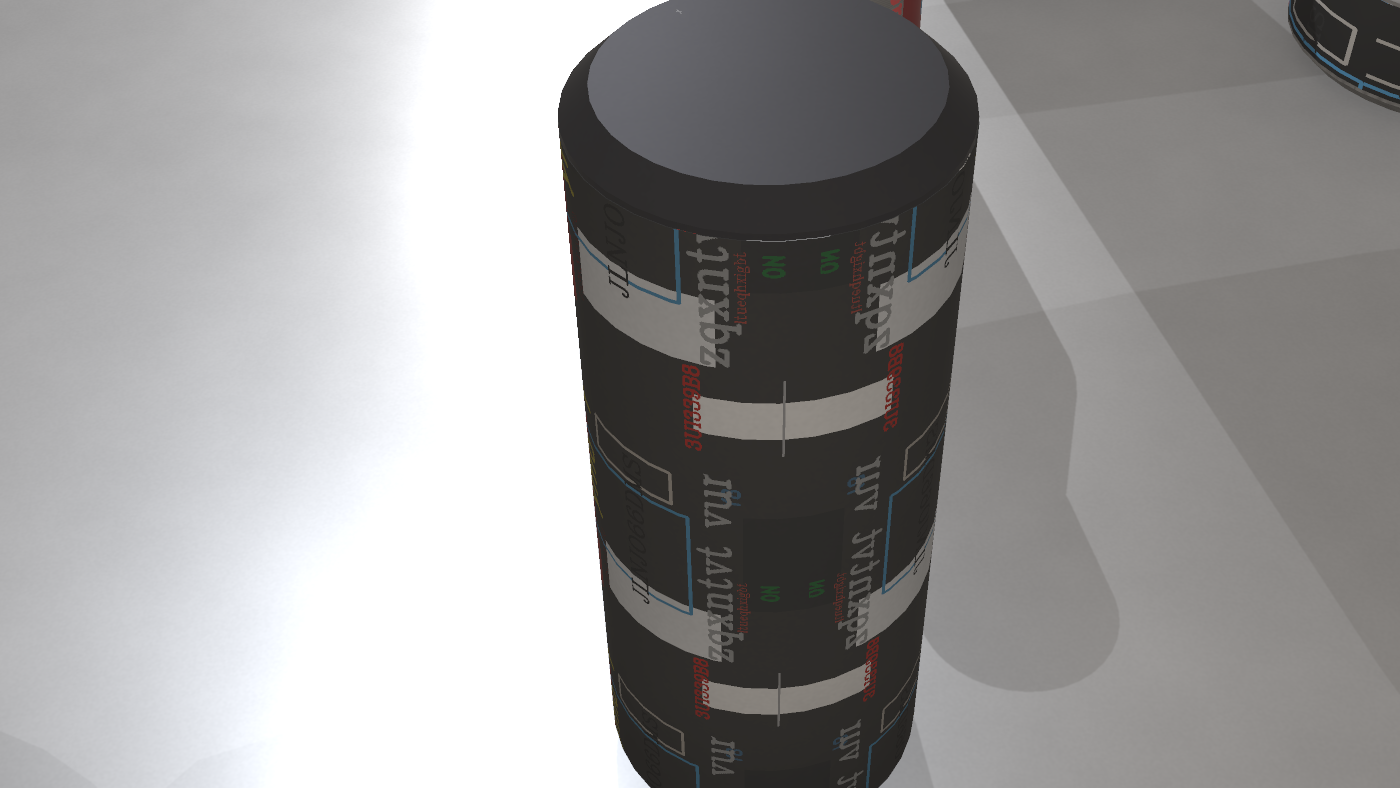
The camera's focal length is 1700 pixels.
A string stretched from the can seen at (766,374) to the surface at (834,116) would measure 1.3 in.
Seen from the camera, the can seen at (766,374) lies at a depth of 8.3 in.
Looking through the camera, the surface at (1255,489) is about 13.4 in away.
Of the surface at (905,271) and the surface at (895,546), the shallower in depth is the surface at (905,271).
